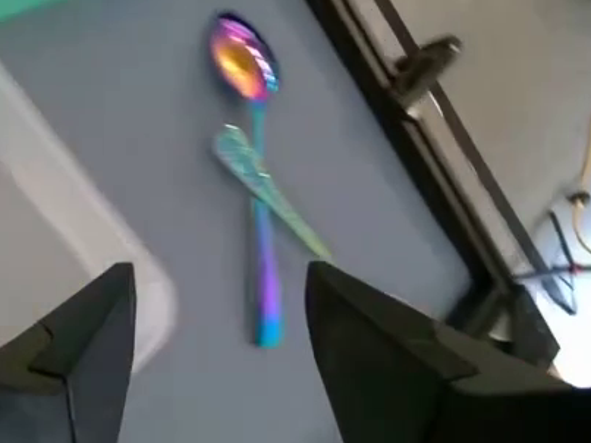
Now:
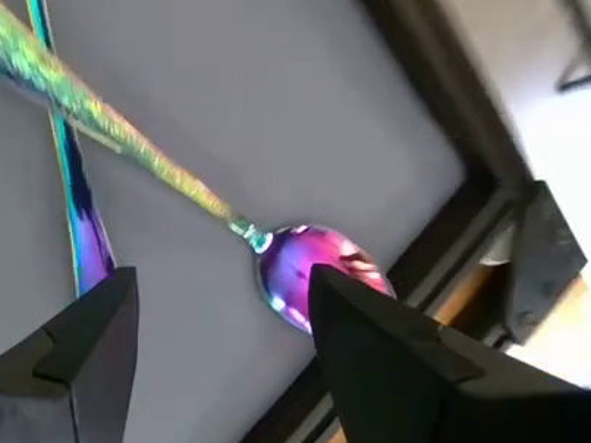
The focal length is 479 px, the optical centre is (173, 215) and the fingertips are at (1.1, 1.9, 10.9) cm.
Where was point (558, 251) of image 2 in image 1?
[538, 336]
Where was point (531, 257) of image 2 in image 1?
[523, 339]
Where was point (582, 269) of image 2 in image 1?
[556, 356]
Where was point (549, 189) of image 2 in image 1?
[526, 292]
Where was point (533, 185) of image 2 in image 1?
[516, 286]
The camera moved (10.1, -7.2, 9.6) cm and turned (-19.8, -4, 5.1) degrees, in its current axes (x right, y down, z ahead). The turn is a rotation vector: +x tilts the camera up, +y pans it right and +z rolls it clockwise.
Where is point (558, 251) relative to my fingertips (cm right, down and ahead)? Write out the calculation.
In image 1: (538, 336)
Lens distortion: small
Without the rotation = (538, 336) rotated by (19.8, 4, -5.1) degrees = (590, 134)
Disparity in y = 134 − 251 = -117 px
Pixels from centre = 134 − 215 = -81 px
Depth = (focal length × move down − pixels from centre × move ahead) / disparity = (479 × (-7.2) − (-81) × 9.6) / (-117) = (-3448.8 − (-777.6)) / (-117) = -2671.2 / (-117) = 22.8 cm
Right of the camera ≈ 18.6 cm
Down from the camera ≈ 1.7 cm
Offset = (right, down, depth) − fingertips = (18.6, 1.7, 22.8) − (1.1, 1.9, 10.9) = (17.5, -0.2, 11.9) cm
Between the fingers? no
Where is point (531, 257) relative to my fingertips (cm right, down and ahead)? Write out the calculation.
In image 1: (523, 339)
Lens distortion: small
Without the rotation = (523, 339) rotated by (19.8, 4, -5.1) degrees = (573, 139)
Disparity in y = 139 − 257 = -118 px
Pixels from centre = 139 − 215 = -76 px
Depth = (focal length × move down − pixels from centre × move ahead) / disparity = (479 × (-7.2) − (-76) × 9.6) / (-118) = (-3448.8 − (-729.6)) / (-118) = -2719.2 / (-118) = 23.0 cm
Right of the camera ≈ 17.4 cm
Down from the camera ≈ 2.1 cm
Offset = (right, down, depth) − fingertips = (17.4, 2.1, 23.0) − (1.1, 1.9, 10.9) = (16.3, 0.2, 12.1) cm
Between the fingers? no
